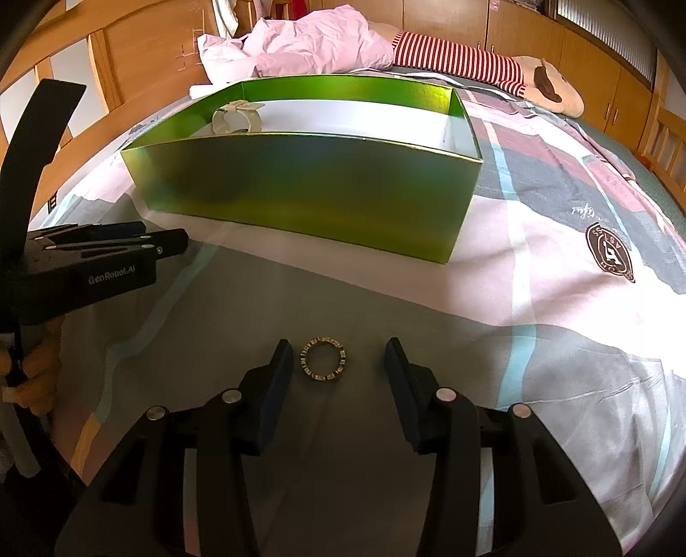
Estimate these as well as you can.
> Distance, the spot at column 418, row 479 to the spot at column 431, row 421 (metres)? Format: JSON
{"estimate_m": 0.047}
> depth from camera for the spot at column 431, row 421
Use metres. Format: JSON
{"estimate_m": 0.066}
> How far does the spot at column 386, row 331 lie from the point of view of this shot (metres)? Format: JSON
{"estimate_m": 0.128}
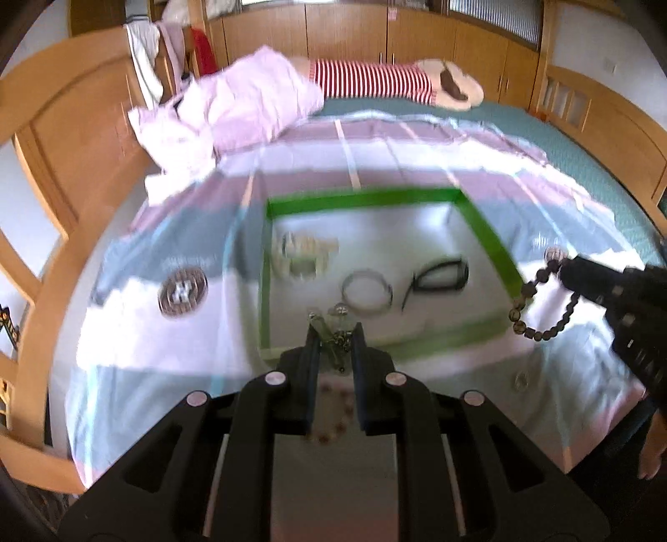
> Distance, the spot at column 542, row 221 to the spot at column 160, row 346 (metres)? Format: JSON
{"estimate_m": 0.673}
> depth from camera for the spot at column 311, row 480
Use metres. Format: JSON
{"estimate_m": 0.171}
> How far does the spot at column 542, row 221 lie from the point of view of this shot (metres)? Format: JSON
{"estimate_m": 0.383}
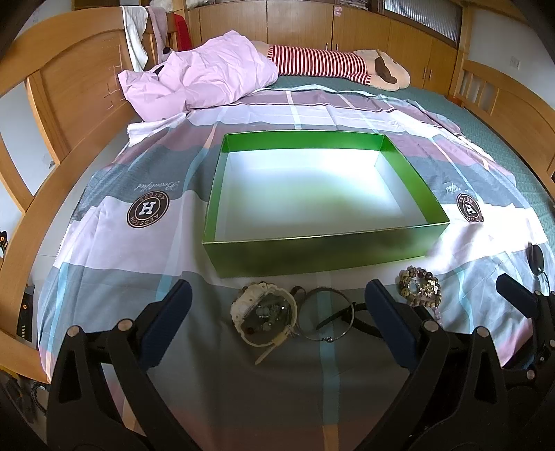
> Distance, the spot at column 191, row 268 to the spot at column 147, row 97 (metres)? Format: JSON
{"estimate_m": 0.517}
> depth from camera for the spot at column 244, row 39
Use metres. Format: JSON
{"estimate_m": 0.597}
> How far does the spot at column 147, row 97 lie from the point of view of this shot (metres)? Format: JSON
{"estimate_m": 0.431}
